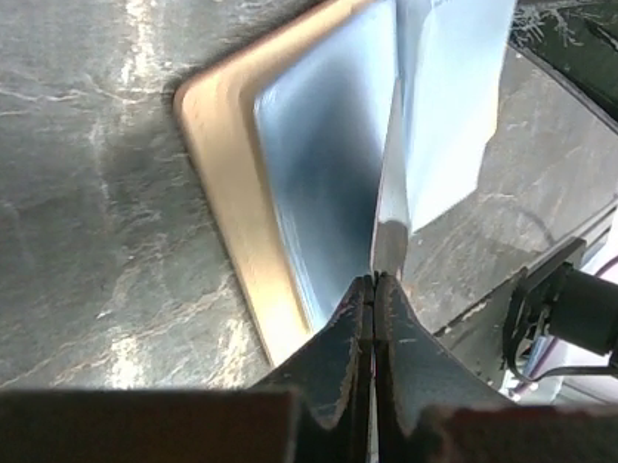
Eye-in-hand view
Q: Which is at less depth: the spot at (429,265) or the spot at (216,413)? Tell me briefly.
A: The nearer one is the spot at (216,413).
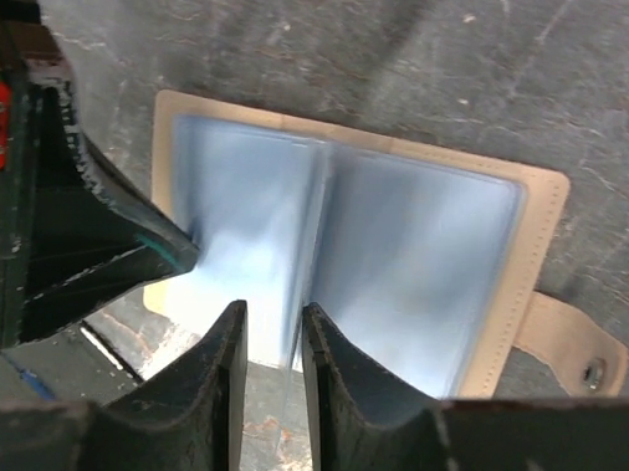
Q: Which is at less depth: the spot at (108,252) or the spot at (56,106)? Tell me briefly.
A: The nearer one is the spot at (56,106).
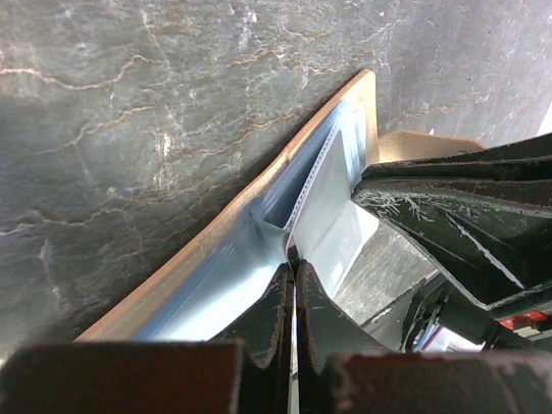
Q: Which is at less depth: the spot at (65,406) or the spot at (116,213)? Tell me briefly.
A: The nearer one is the spot at (65,406).
